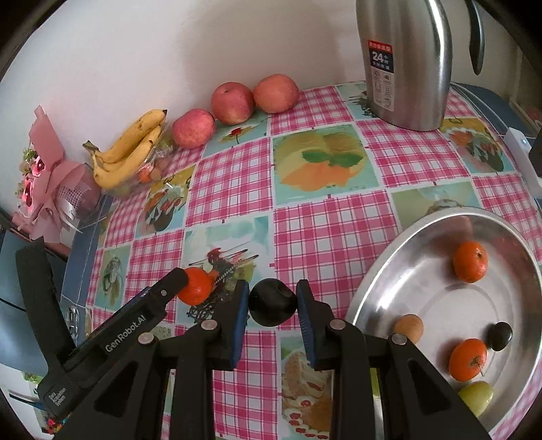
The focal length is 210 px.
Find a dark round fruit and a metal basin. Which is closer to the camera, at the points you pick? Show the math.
Dark round fruit: pixel (273, 310), depth ≈ 10.7 cm
Metal basin: pixel (376, 271), depth ≈ 13.2 cm
Depths: 10.7 < 13.2
Closer: dark round fruit
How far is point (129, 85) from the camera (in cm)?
25.8
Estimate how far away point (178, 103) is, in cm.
32.3
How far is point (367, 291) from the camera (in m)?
0.13
